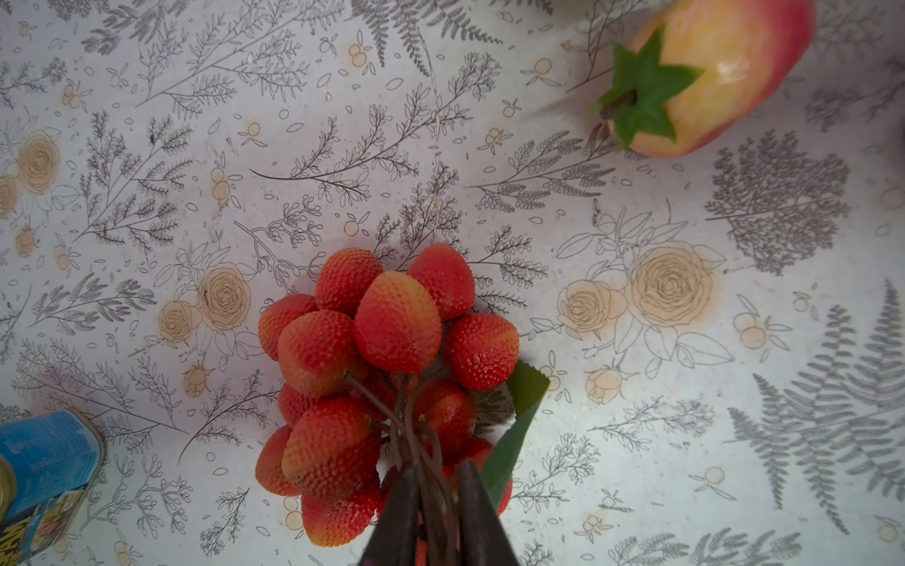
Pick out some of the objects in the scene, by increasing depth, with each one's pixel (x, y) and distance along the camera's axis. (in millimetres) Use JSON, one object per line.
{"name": "red and yellow fruit", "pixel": [698, 67], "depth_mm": 110}
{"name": "red and yellow fruit", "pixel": [398, 327], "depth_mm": 120}
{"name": "red and yellow fruit", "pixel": [333, 449], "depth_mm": 121}
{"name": "red and yellow fruit", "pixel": [317, 349], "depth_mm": 124}
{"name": "red and yellow fruit", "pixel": [481, 351], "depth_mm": 139}
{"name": "red and yellow fruit", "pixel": [337, 521], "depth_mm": 139}
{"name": "red and yellow fruit", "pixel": [445, 405], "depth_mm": 143}
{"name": "red and yellow fruit", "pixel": [441, 269], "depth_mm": 144}
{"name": "red and yellow fruit", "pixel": [291, 404], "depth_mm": 147}
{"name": "red and yellow fruit", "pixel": [477, 449], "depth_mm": 148}
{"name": "red and yellow fruit", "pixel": [344, 278], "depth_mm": 148}
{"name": "red and yellow fruit", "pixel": [269, 473], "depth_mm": 158}
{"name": "red and yellow fruit", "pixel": [273, 321], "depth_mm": 160}

